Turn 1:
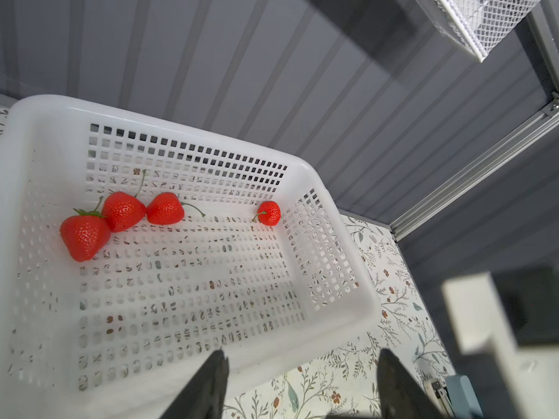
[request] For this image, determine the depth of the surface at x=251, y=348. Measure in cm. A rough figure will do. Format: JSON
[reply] {"value_cm": 31}
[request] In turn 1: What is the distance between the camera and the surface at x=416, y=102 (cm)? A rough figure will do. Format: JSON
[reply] {"value_cm": 45}
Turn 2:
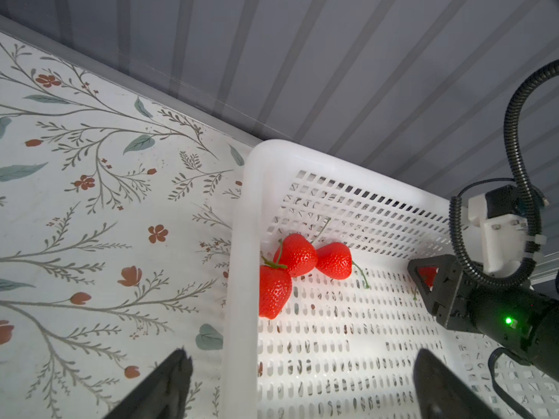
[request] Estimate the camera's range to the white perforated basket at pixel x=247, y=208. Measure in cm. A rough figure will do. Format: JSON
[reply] {"value_cm": 16}
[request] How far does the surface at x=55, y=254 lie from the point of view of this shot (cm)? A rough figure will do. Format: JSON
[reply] {"value_cm": 20}
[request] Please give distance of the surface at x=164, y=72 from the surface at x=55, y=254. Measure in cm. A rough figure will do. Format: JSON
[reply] {"value_cm": 23}
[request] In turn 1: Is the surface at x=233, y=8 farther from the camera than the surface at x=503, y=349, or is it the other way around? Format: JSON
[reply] {"value": "surface at x=233, y=8"}
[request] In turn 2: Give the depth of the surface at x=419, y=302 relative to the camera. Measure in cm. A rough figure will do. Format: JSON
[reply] {"value_cm": 33}
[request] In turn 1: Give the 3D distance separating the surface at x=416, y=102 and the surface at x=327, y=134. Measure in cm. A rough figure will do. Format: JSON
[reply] {"value_cm": 17}
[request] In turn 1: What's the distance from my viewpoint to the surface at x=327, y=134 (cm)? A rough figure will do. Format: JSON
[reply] {"value_cm": 48}
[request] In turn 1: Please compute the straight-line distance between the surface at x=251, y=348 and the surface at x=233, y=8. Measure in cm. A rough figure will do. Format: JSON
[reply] {"value_cm": 39}
